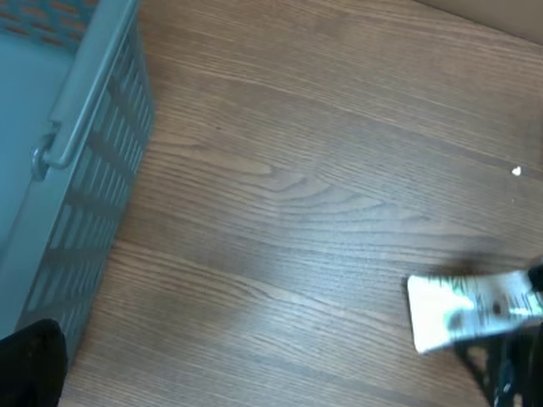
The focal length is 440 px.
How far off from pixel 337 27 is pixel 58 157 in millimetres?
412

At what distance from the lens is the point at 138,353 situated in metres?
0.45

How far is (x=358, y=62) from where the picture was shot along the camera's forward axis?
0.51 meters

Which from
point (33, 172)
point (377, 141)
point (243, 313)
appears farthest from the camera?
point (377, 141)

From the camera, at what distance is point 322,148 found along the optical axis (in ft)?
1.63

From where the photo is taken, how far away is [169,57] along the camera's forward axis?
0.50 m

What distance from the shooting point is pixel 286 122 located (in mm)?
497

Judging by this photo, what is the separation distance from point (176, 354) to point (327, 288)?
0.557 feet

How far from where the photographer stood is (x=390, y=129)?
507 mm

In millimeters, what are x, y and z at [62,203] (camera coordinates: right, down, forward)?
(-97, 0, 209)

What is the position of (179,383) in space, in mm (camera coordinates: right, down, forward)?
(-93, 182, 453)

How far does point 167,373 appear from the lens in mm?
454

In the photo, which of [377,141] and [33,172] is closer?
[33,172]

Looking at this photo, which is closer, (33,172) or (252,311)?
(33,172)

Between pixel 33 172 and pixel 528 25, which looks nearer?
pixel 33 172

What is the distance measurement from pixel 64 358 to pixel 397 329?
433mm

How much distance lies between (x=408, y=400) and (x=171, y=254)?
0.30 m

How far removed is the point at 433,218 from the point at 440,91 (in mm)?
156

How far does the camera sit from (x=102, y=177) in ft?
1.07

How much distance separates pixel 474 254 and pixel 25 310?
452mm

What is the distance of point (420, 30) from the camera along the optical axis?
1.727 ft

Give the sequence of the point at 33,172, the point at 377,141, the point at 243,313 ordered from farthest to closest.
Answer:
the point at 377,141 → the point at 243,313 → the point at 33,172

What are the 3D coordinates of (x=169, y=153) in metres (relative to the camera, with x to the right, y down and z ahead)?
(-0.110, -0.055, 0.482)
